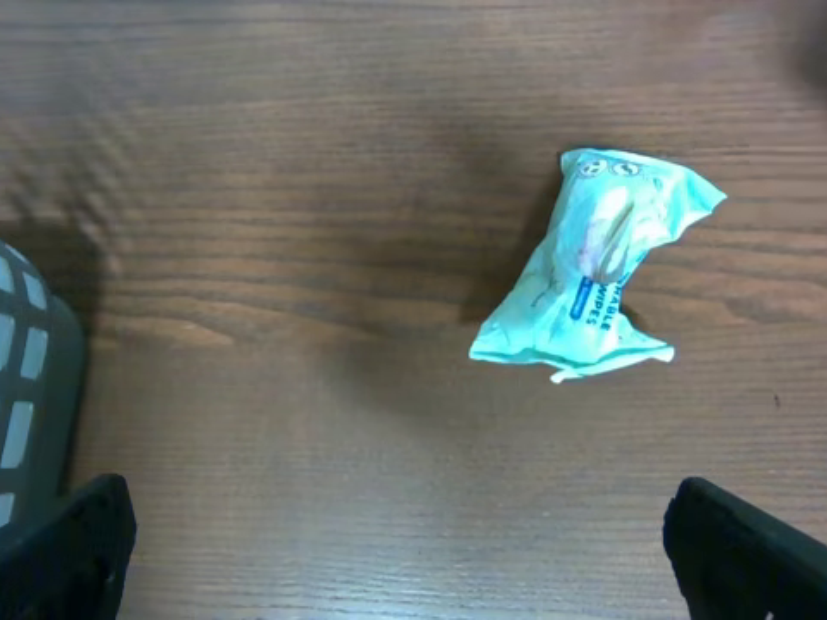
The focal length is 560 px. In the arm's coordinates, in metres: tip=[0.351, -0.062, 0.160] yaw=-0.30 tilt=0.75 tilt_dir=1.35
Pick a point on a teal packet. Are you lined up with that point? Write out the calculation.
Teal packet: at (634, 198)
Where the gripper would land, going straight down: (419, 491)
Offset right in the image: about 0.094 m
Offset up in the image: about 0.121 m
Image right, in the arm's axes = (cos(yaw), sin(yaw)) = (cos(-0.30), sin(-0.30)) = (0.955, -0.296)
Image up, in the arm's axes = (-sin(yaw), cos(yaw)) = (0.296, 0.955)
Move = offset right * image right + offset up * image up = 0.094 * (0.955, -0.296) + 0.121 * (0.296, 0.955) = (0.126, 0.088) m
Goal = tip + move = (0.351, -0.062) + (0.126, 0.088) = (0.477, 0.026) m
Length of the move = sqrt(0.126^2 + 0.088^2) = 0.154 m
Lined up (within 0.02 m)? 0.154 >= 0.02, so no
